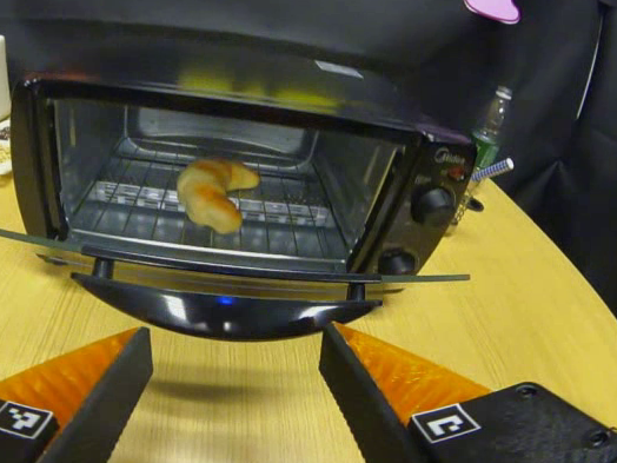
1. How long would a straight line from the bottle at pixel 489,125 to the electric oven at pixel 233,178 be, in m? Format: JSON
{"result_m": 0.451}
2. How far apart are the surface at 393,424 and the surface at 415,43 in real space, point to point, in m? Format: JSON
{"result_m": 0.738}
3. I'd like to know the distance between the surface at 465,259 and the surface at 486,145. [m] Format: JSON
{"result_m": 0.242}
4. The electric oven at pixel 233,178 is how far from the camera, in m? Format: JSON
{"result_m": 0.330}
